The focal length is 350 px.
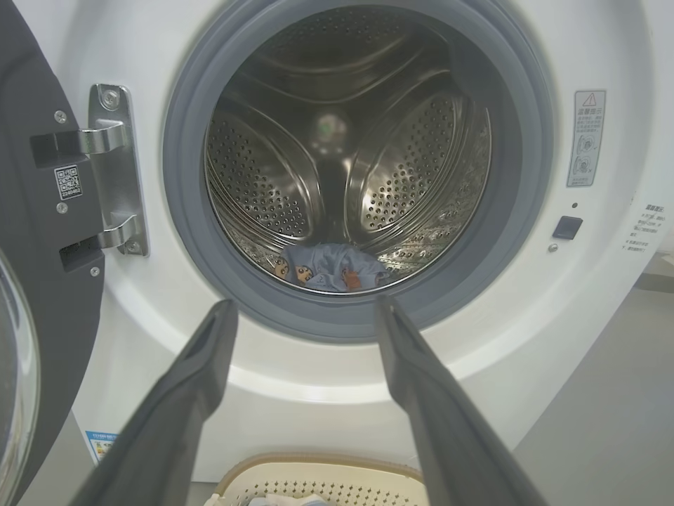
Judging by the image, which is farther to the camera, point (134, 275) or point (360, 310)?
point (360, 310)

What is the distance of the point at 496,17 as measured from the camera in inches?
9.09

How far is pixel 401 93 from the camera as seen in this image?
52.8 centimetres

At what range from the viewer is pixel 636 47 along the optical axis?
24.2 centimetres

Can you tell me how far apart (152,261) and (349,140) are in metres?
0.385

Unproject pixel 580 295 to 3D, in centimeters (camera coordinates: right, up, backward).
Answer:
(23.7, -4.1, -34.6)

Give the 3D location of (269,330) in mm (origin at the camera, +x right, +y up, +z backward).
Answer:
(-71, -81, -356)

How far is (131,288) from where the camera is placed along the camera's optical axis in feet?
1.003

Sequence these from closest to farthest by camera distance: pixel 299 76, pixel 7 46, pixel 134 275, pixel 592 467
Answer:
pixel 7 46 < pixel 134 275 < pixel 299 76 < pixel 592 467

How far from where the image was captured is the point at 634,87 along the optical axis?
25.9 cm

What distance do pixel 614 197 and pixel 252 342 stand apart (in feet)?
1.199

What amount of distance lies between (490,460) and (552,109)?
0.296 meters

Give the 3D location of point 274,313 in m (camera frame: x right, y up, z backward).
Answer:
(-0.063, -0.060, -0.344)

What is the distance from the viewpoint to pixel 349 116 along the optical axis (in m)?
0.547

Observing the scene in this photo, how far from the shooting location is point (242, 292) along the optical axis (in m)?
0.327

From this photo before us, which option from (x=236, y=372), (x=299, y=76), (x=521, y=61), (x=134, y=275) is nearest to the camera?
(x=521, y=61)

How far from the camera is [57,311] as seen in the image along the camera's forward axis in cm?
21.4

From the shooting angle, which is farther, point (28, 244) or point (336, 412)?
point (336, 412)

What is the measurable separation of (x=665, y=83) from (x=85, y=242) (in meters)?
0.443

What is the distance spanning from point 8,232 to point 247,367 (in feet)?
0.849

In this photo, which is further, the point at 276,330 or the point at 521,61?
the point at 276,330

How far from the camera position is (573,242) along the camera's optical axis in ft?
1.096

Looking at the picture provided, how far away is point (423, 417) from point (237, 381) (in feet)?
1.103
